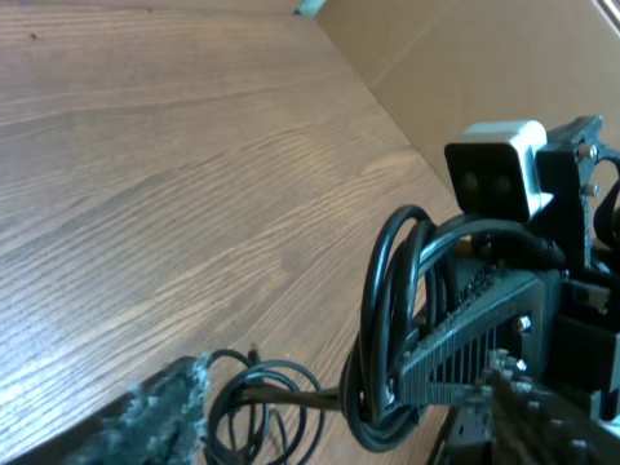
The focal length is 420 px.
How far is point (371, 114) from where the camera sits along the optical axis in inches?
35.74

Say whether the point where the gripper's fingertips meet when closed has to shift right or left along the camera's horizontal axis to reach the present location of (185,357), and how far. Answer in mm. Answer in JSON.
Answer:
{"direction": "left", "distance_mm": 129}

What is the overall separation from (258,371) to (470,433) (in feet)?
1.043

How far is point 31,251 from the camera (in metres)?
0.396

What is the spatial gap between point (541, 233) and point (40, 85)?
52.4 centimetres

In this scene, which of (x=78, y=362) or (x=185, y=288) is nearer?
(x=78, y=362)

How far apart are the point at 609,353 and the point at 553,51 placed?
0.758 metres

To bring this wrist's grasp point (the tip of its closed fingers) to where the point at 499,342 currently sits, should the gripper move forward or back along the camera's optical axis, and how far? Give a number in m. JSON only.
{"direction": "forward", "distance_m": 0.081}

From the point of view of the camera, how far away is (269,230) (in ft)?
1.868

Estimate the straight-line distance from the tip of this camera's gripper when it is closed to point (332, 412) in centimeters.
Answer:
42.7

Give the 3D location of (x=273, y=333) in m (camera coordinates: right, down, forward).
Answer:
(-0.041, 0.117, 0.492)

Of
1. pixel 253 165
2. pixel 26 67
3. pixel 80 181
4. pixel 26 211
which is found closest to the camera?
pixel 26 211

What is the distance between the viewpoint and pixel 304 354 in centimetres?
50.2

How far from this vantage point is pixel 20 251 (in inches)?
15.40

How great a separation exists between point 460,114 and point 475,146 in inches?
29.71

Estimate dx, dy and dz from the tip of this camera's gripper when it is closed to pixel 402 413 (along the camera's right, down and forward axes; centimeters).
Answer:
(2.7, 3.6, 6.4)

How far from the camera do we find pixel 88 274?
414mm

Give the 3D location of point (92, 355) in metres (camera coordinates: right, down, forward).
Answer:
(-0.186, 0.106, 0.381)

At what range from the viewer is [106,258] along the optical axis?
430 mm

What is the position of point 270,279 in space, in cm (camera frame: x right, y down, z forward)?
(-4.7, 5.8, 53.0)

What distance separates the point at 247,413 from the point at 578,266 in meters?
0.351

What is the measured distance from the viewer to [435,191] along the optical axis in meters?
0.905

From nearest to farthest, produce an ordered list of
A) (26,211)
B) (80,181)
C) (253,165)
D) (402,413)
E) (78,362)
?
(402,413) → (78,362) → (26,211) → (80,181) → (253,165)

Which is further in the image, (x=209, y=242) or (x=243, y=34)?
(x=243, y=34)

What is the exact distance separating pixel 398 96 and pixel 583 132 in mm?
803

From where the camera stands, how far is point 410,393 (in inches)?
6.16

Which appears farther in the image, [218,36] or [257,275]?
[218,36]
